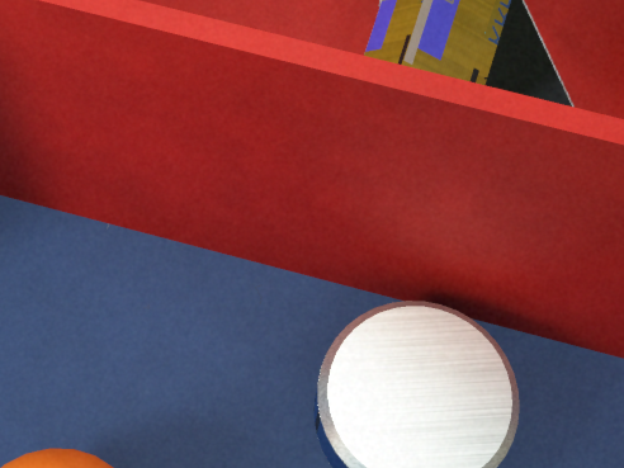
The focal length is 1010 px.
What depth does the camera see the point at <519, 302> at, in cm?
Around 44.4cm.
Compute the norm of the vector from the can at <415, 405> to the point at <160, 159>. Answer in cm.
Around 14.6cm.
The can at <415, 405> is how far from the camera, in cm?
Around 41.9cm.
